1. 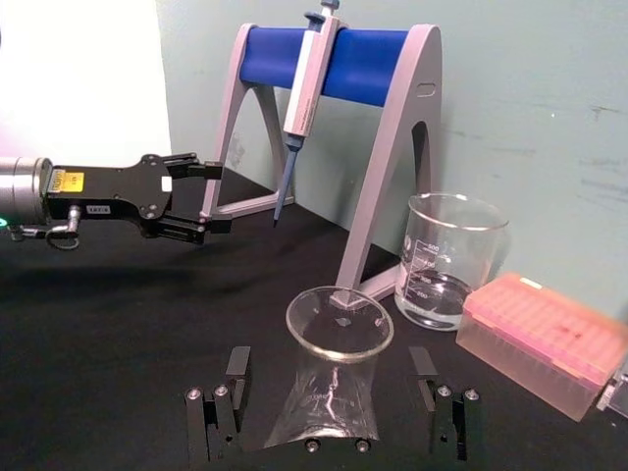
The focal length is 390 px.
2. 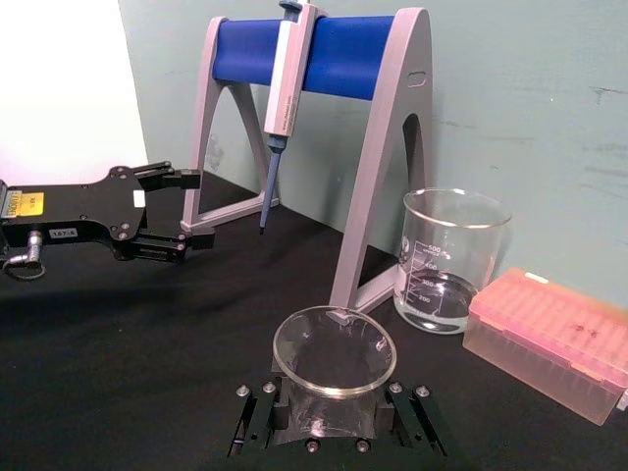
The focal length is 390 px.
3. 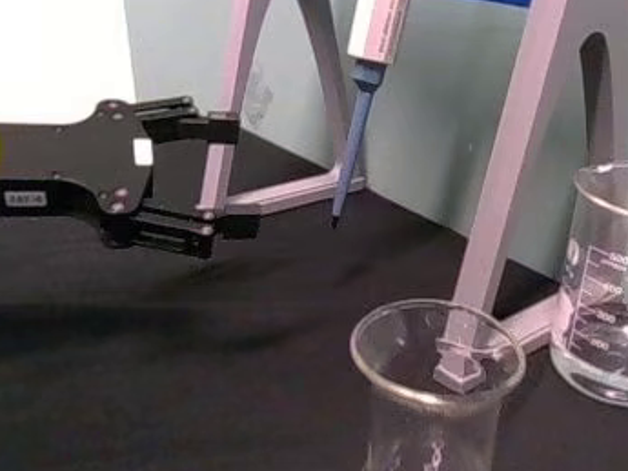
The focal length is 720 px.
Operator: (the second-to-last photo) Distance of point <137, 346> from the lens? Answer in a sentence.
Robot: Its depth is about 343 millimeters.
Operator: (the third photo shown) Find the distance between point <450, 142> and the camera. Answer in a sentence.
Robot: Point <450, 142> sits about 594 millimeters away.
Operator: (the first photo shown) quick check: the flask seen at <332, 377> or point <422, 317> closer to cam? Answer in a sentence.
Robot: Pretty sure it's the flask seen at <332, 377>.
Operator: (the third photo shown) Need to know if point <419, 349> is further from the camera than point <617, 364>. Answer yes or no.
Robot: No.
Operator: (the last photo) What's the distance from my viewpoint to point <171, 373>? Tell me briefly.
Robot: Approximately 421 millimeters.
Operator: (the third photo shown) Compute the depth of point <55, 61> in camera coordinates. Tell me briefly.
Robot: Close to 1069 millimeters.
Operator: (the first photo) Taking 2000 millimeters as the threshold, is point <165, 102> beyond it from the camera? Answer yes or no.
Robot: No.
